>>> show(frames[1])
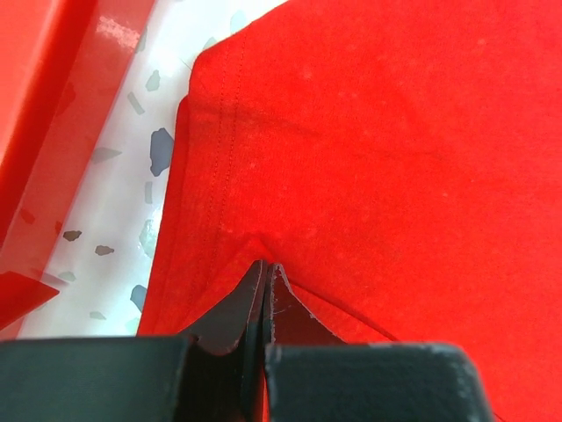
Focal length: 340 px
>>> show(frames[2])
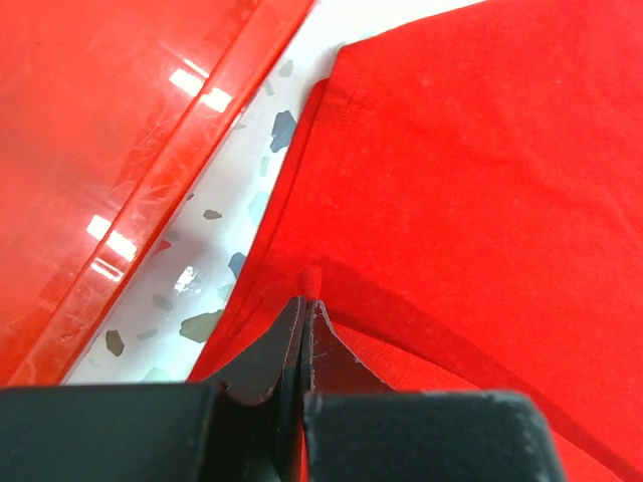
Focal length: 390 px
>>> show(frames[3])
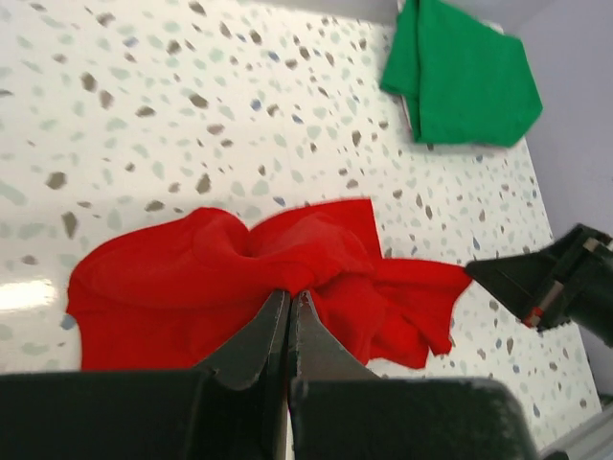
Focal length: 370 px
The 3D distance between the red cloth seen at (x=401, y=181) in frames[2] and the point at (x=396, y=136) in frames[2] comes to 1 inch.
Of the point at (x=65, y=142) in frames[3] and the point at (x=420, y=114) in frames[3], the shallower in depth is the point at (x=65, y=142) in frames[3].
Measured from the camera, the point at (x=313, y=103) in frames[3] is 20 inches away.
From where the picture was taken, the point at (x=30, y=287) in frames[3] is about 13 inches away.
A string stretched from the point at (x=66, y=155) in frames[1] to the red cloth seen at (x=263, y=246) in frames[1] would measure 3 inches.
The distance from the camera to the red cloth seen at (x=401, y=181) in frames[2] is 8 inches.
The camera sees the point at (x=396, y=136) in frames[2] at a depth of 8 inches.
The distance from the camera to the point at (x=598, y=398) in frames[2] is 9 inches.
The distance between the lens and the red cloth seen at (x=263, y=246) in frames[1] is 6 inches.
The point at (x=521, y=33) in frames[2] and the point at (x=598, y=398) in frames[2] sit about 9 inches from each other.
